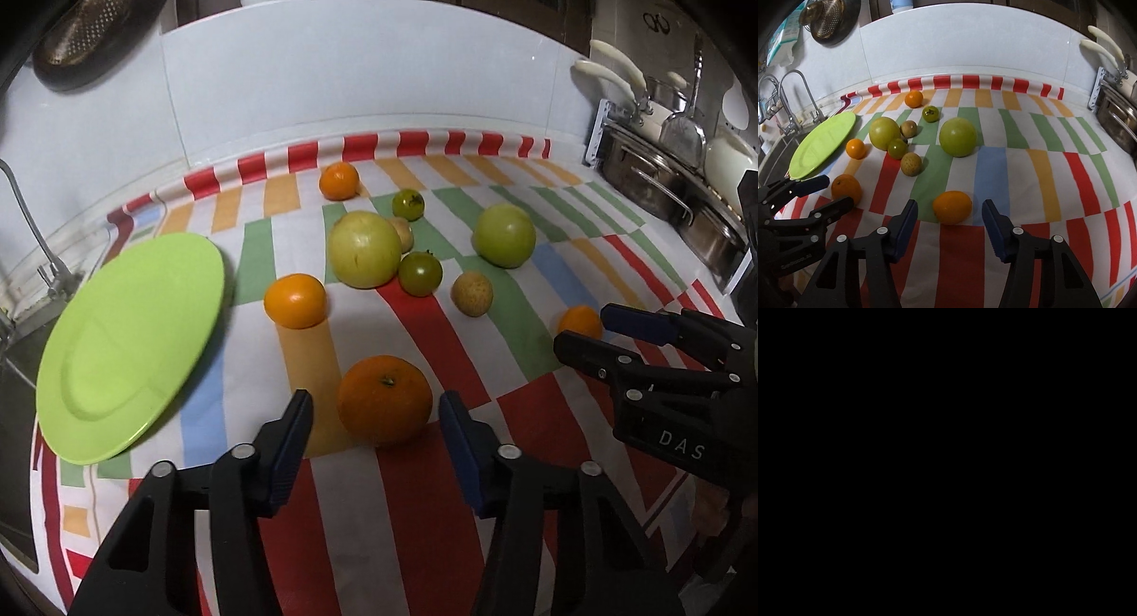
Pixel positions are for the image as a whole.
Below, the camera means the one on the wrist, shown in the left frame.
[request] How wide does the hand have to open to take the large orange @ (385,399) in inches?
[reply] About 1.6 inches.
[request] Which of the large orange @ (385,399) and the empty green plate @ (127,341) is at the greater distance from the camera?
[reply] The empty green plate.
